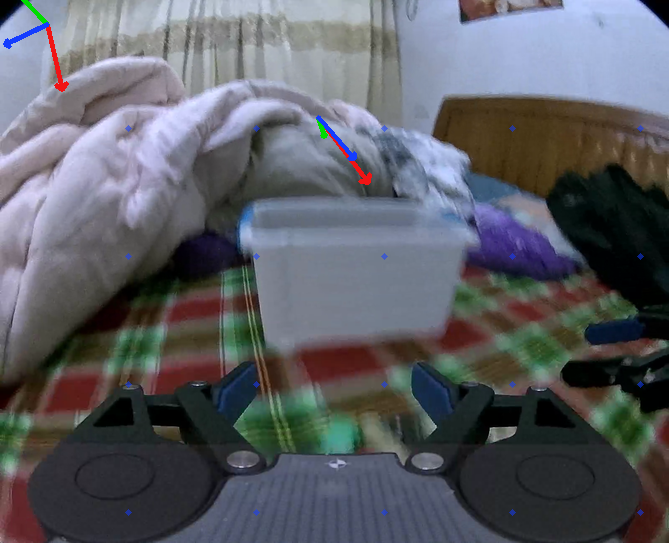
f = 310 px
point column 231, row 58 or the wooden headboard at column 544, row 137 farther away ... Point column 231, row 58.
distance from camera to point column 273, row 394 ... 29.4 centimeters.
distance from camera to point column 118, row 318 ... 41.3 centimeters.
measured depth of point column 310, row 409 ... 27.8 centimeters.
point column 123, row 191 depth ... 36.0 centimeters.
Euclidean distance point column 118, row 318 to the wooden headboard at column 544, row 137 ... 152.3 centimeters.
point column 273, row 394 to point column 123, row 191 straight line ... 36.0 centimeters.
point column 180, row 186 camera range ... 45.4 centimeters.
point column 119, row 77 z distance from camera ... 41.3 centimeters.
